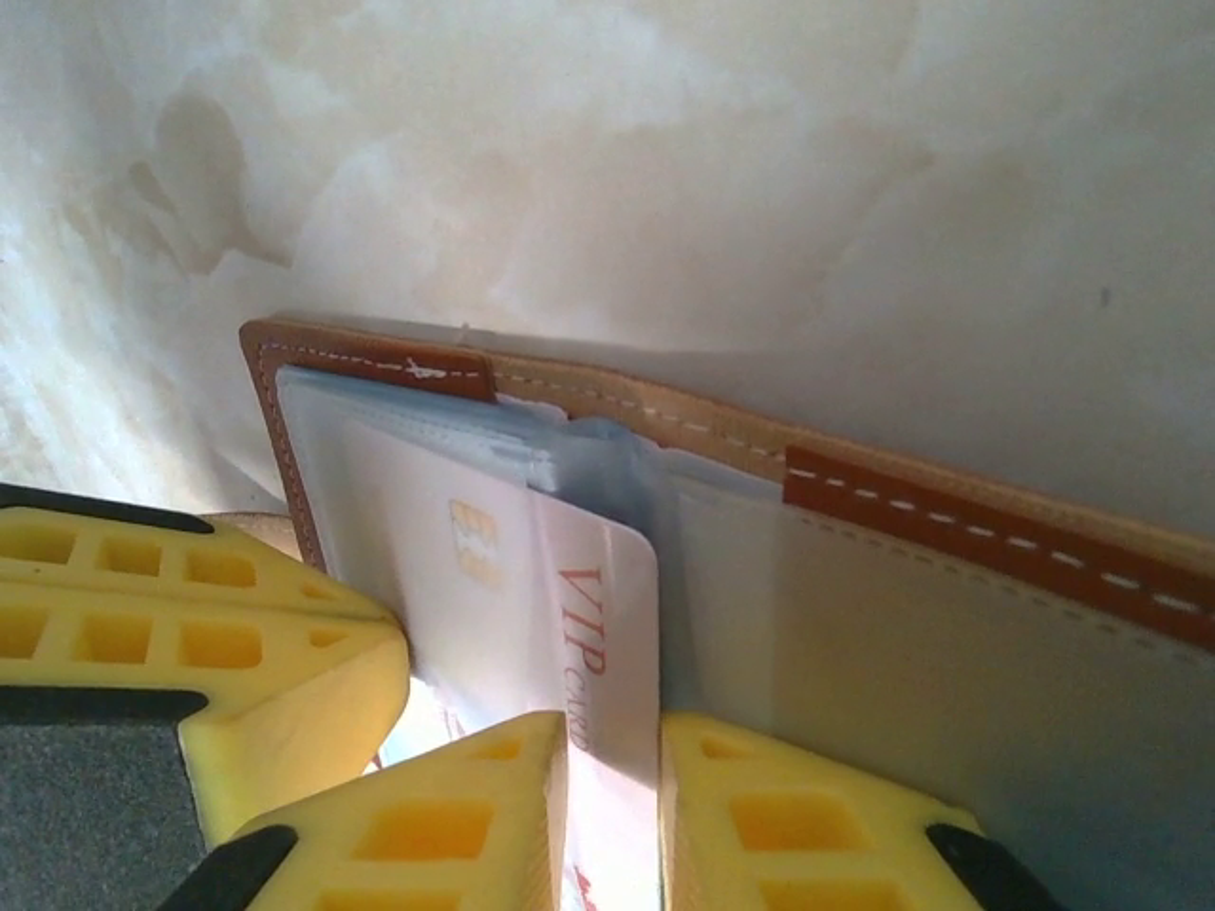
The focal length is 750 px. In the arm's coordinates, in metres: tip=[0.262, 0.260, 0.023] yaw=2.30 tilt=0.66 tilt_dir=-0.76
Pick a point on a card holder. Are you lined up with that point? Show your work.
Card holder: pixel (997, 646)
Going straight down, the gripper lands at: (620, 738)
Offset right in the picture: about 0.036 m
Offset up in the picture: about 0.030 m
Picture right, in the arm's axes = (cos(yaw), sin(yaw)) = (cos(2.30), sin(2.30)) = (-0.666, 0.746)
Picture up, in the arm's axes = (-sin(yaw), cos(yaw)) = (-0.746, -0.666)
Move = offset right * picture right + offset up * picture up = 0.036 * (-0.666, 0.746) + 0.030 * (-0.746, -0.666) = (-0.046, 0.007) m
Goal = tip + move = (0.262, 0.260) + (-0.046, 0.007) = (0.216, 0.267) m
Distance to move = sqrt((-0.046)^2 + 0.007^2) = 0.047 m
Lined up (within 0.02 m)? 0.047 >= 0.02, so no
